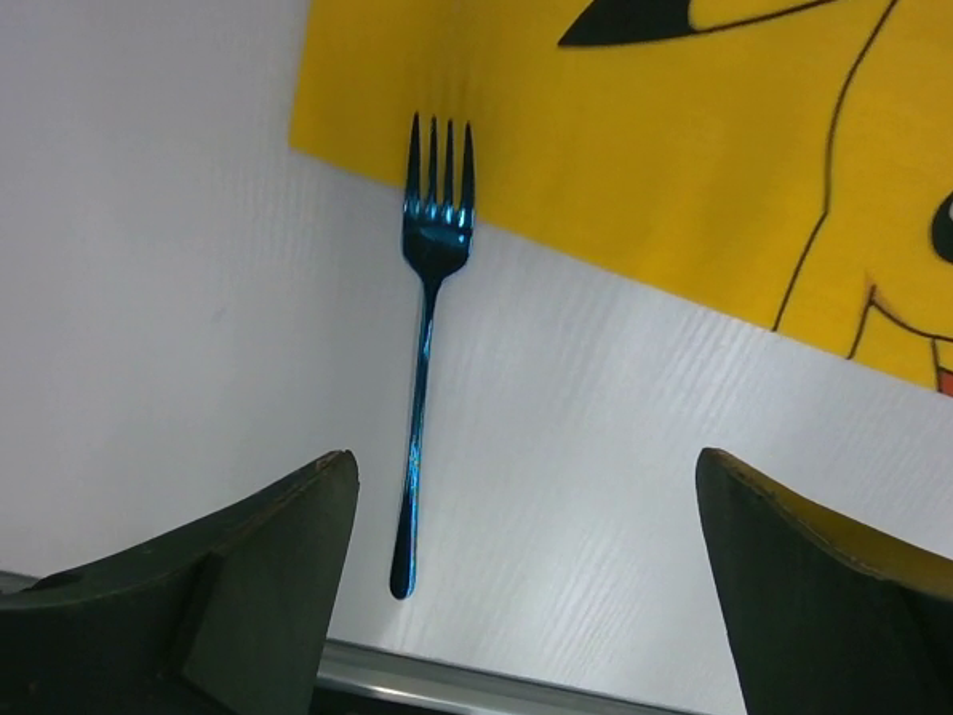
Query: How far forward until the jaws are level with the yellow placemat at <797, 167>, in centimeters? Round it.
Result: 10 cm
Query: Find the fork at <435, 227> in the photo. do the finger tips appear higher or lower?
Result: Lower
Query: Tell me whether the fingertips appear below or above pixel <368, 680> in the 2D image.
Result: Above
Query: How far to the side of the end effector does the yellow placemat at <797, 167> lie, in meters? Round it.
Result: Right: 0.09 m
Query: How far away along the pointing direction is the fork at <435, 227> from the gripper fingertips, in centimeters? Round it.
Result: 9 cm
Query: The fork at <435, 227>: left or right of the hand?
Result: Left
